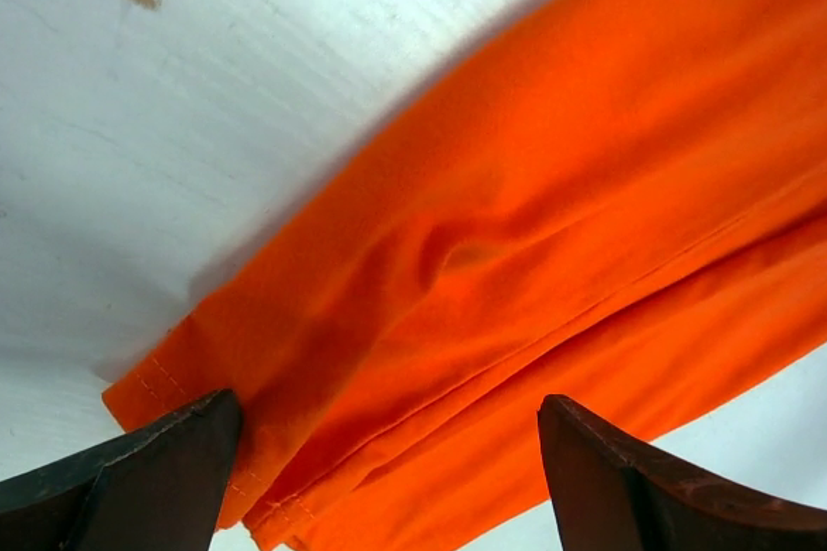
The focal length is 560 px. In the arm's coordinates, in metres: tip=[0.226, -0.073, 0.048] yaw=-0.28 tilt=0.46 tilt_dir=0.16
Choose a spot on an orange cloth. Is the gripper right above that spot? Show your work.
Orange cloth: pixel (611, 218)
Where the gripper would land: (369, 377)
Gap right in the image: about 0.079 m
Gap up in the image: about 0.032 m
Image right, in the arm's axes = (cos(yaw), sin(yaw)) = (cos(-0.28), sin(-0.28)) = (0.961, -0.276)
Image up, in the arm's axes = (-sin(yaw), cos(yaw)) = (0.276, 0.961)
Move = gap right * image right + gap up * image up = 0.079 * (0.961, -0.276) + 0.032 * (0.276, 0.961) = (0.085, 0.009) m
Goal = tip + move = (0.226, -0.073) + (0.085, 0.009) = (0.311, -0.064) m
Distance to move = sqrt(0.085^2 + 0.009^2) = 0.085 m
Lined up (within 0.02 m)? 0.085 >= 0.02, so no
